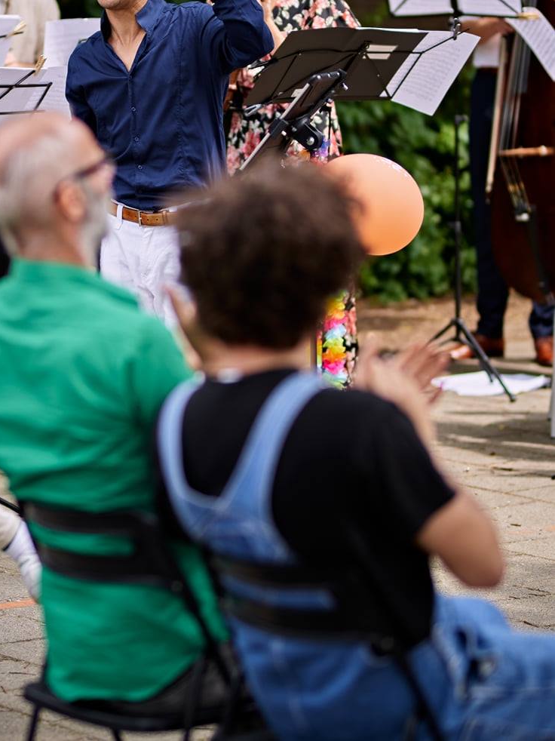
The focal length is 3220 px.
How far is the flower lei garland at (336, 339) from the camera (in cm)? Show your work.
Opposite edges: (343, 292), (343, 387)
Real size ≈ 36.2 cm
Size in pixels = 387 - 292 = 95 px
Depth = focal length * real size / size in pixels = 3220 * 36.2 / 95 = 1227.0 cm
